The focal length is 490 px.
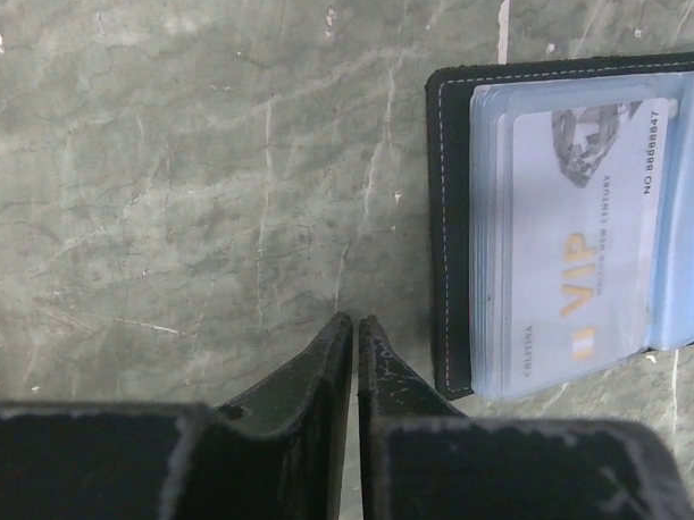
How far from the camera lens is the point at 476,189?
135mm

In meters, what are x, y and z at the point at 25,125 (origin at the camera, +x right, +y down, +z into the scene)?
(-0.077, -0.032, 0.122)

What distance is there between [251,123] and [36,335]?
8.3cm

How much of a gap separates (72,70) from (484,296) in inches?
4.79

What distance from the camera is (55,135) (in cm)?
12.3

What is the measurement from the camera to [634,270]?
0.497 ft

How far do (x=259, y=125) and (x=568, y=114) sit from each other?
0.273ft

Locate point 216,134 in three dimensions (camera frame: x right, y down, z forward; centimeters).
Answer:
(-3.4, -3.3, 13.0)

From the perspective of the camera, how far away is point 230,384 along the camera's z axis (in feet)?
0.504

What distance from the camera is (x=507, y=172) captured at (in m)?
0.130

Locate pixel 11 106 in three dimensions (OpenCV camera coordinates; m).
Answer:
(-0.079, -0.036, 0.120)

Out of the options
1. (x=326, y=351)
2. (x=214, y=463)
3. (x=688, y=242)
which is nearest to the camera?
(x=214, y=463)

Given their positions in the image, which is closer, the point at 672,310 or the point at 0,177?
the point at 0,177

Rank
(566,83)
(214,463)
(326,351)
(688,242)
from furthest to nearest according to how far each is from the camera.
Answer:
(688,242) > (566,83) > (326,351) > (214,463)

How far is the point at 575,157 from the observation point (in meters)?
0.134

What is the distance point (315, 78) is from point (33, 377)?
11.4 centimetres

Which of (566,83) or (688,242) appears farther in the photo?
(688,242)

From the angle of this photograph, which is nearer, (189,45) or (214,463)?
(214,463)

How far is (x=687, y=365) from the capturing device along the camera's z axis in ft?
0.613

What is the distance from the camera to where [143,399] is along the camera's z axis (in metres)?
0.150

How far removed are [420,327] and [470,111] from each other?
0.226 feet

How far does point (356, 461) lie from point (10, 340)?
0.131m

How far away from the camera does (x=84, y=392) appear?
146 millimetres
